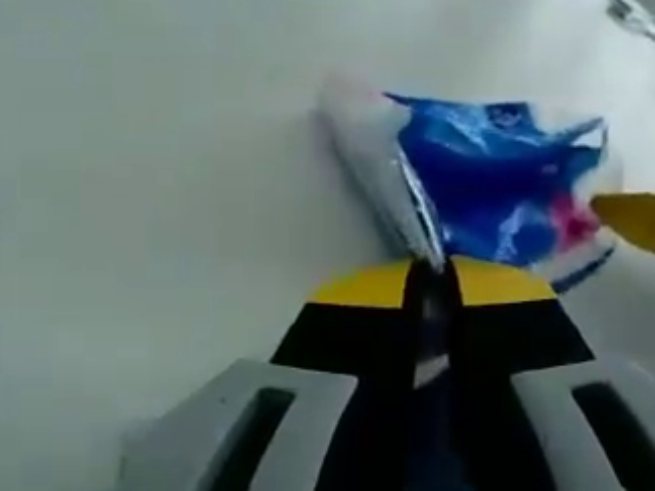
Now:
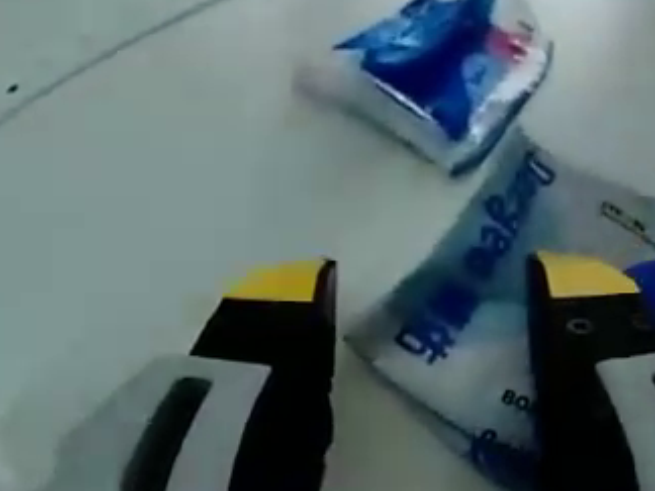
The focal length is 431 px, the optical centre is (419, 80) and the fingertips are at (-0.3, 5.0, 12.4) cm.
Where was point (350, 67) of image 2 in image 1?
[385, 120]
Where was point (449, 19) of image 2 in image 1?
[530, 144]
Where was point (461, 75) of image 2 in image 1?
[504, 217]
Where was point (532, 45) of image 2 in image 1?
[593, 237]
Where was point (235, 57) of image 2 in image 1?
[294, 36]
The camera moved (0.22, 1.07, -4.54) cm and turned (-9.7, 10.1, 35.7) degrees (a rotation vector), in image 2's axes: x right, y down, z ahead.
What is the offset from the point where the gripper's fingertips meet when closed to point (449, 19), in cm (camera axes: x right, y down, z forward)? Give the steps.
In image 1: (530, 144)
Lens distortion: small
Without the rotation = (530, 144) rotated by (9.7, -10.1, -35.7) degrees = (450, 22)
Disparity in y = 22 - 19 = 3 px, too small to triangulate
Depth ≈ 23.5 cm
Right of the camera = (x - centre x) · depth / focal length = (449 - 419) · 23.5 / 431 = 1.6 cm
Down from the camera = (y - centre y) · depth / focal length = (19 - 80) · 23.5 / 431 = -3.3 cm
From the fingertips = (right, down, depth) - fingertips = (1.6, -3.3, 23.5) - (-0.3, 5.0, 12.4) = (1.9, -8.3, 11.1) cm
Between the fingers? no
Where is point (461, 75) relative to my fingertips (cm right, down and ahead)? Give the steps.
In image 1: (504, 217)
Lens distortion: too large to triangulate
Depth ≈ 23.1 cm
Right of the camera = (x - centre x) · depth / focal length = (461 - 419) · 23.1 / 431 = 2.3 cm
Down from the camera = (y - centre y) · depth / focal length = (75 - 80) · 23.1 / 431 = -0.3 cm
From the fingertips = (right, down, depth) - fingertips = (2.3, -0.3, 23.1) - (-0.3, 5.0, 12.4) = (2.6, -5.3, 10.7) cm
Between the fingers? no
